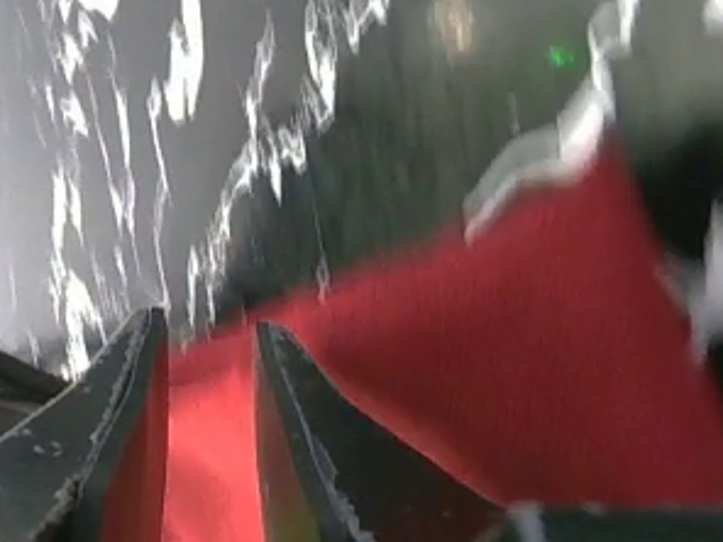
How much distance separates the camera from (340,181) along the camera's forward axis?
176 mm

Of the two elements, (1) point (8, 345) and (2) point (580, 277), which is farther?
(1) point (8, 345)

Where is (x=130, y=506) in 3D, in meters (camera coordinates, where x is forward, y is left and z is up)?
(0.085, 0.021, -0.021)

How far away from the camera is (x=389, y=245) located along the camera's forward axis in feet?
0.556

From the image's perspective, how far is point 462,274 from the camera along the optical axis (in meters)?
0.136

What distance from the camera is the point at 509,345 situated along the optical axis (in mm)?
132

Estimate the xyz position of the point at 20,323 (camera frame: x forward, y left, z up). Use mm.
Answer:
(442, 162, -26)

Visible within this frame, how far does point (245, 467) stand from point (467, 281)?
12.5 cm

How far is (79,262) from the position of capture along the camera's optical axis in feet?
1.083

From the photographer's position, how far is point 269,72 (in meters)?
0.186

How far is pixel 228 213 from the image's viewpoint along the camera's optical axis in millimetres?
219

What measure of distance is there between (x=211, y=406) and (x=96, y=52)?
10.4 cm

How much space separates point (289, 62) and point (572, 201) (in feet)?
0.249

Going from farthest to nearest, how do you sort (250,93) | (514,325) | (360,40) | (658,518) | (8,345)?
(8,345), (250,93), (360,40), (514,325), (658,518)

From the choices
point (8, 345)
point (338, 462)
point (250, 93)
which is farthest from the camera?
point (8, 345)

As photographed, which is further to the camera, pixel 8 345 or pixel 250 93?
pixel 8 345

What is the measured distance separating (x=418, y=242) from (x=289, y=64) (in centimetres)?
4.5

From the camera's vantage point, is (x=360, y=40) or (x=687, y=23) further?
(x=360, y=40)

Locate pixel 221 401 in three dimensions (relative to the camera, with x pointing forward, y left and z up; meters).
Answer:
(0.239, 0.035, -0.033)

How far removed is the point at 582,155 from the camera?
12.8 cm

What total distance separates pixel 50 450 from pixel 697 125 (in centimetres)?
7.9

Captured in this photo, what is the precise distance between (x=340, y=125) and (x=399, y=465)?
0.094m

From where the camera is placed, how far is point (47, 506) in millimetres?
74
